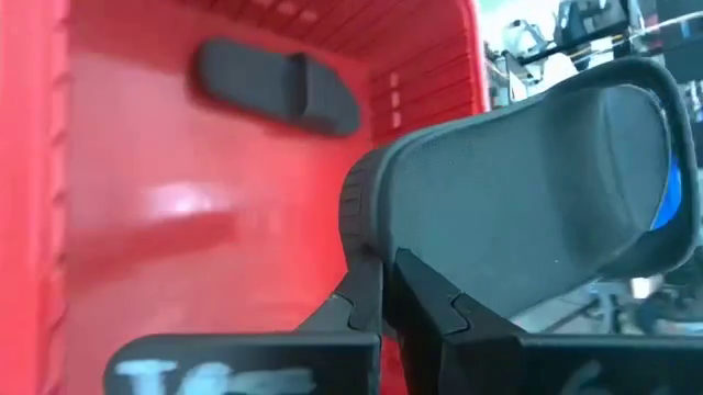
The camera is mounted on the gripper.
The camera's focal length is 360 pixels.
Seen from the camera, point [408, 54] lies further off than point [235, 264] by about 10.3 cm.
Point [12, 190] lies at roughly 17.2 cm from the camera.
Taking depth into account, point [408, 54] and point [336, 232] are 28.9 cm apart.
